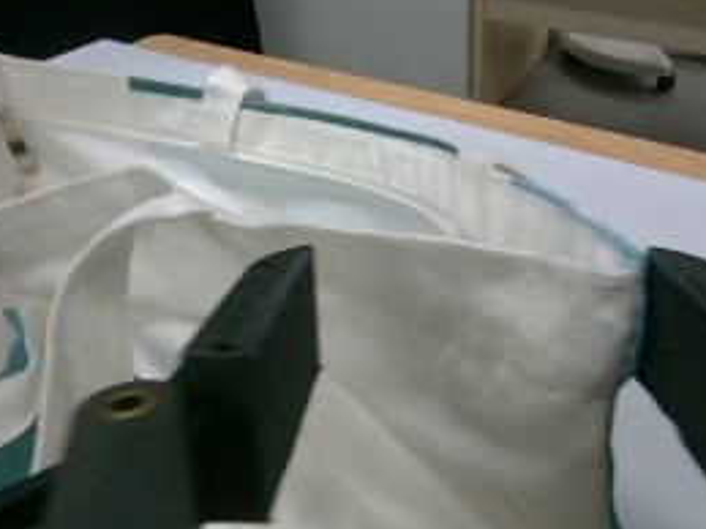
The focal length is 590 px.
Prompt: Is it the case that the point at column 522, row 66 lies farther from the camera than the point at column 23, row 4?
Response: Yep

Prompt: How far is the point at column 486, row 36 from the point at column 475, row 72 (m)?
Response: The 3D distance between the point at column 486, row 36 and the point at column 475, row 72 comes to 0.10m.

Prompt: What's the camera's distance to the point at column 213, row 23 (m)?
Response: The range from the camera to the point at column 213, row 23 is 1.53m.

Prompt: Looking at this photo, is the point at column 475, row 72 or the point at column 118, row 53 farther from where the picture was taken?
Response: Between the point at column 475, row 72 and the point at column 118, row 53, the more distant from the lens is the point at column 475, row 72.

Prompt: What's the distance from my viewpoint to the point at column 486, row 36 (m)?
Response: Measured from the camera, the point at column 486, row 36 is 1.55m away.

